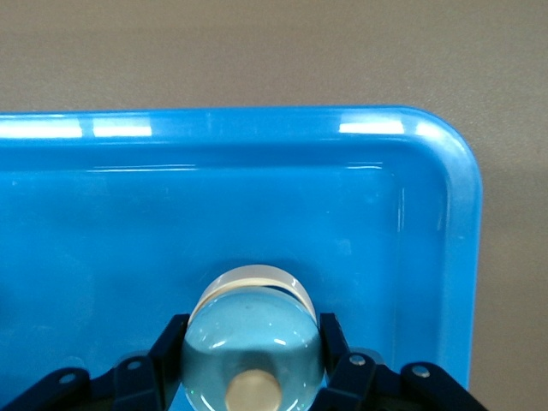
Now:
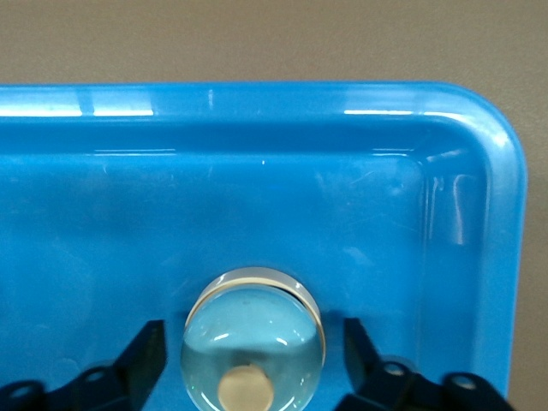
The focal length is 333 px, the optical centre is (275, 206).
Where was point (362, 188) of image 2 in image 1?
[341, 197]
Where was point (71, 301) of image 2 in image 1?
[76, 305]
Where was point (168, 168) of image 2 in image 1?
[163, 181]
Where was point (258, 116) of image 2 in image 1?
[244, 138]
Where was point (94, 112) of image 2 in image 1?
[97, 136]
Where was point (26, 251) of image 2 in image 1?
[32, 259]
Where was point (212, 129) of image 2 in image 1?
[204, 149]
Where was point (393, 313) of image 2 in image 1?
[371, 309]
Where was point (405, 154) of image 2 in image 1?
[379, 167]
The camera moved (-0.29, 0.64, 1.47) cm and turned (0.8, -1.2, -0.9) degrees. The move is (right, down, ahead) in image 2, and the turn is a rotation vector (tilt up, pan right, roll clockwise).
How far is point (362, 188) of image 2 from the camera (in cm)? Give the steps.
Match in image 1: (341, 197)
Lens distortion: small
Without the rotation = (341, 197) rotated by (-0.8, 1.2, 0.9) degrees = (348, 203)
Disparity in y = 203 − 188 = 15 px
Pixels from centre = 203 − 206 = -3 px
Depth = (focal length × move down − pixels from centre × move ahead) / disparity = (333 × 0.64 − (-3) × 1.47) / 15 = (213.12 − (-4.41)) / 15 = 217.53 / 15 = 14.5 cm
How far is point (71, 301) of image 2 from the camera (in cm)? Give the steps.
Match in image 1: (76, 305)
Lens distortion: small
Without the rotation = (76, 305) rotated by (-0.8, 1.2, 0.9) degrees = (83, 306)
Disparity in x = 83 − 71 = 12 px
Pixels from centre = 83 − 275 = -192 px
Depth = (focal length × move right − pixels from centre × move ahead) / disparity = (333 × (-0.29) − (-192) × 1.47) / 12 = (-96.57 − (-282.24)) / 12 = 185.67 / 12 = 15.5 cm
